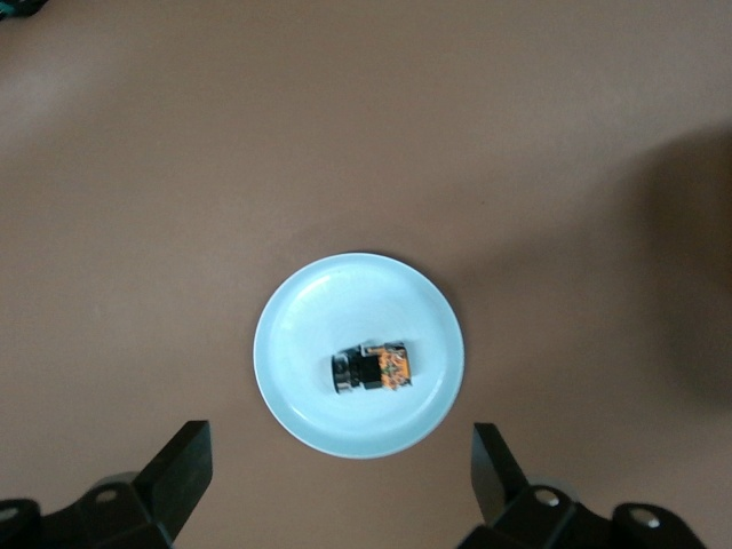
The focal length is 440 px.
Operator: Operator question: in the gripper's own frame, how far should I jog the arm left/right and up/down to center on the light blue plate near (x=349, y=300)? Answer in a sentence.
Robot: The sideways and vertical offset from the gripper's axis to the light blue plate near (x=349, y=300) is 0.3 inches to the left and 0.9 inches up.
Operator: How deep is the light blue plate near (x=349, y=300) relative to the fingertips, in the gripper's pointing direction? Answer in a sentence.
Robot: Depth-wise, along the approach, the light blue plate near (x=349, y=300) lies in front of the fingers by 9.3 inches.
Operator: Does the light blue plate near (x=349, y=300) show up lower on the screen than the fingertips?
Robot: Nope.
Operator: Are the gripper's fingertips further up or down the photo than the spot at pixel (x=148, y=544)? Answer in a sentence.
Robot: In the photo, the gripper's fingertips appear further up.
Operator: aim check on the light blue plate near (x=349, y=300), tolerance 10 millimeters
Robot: nope
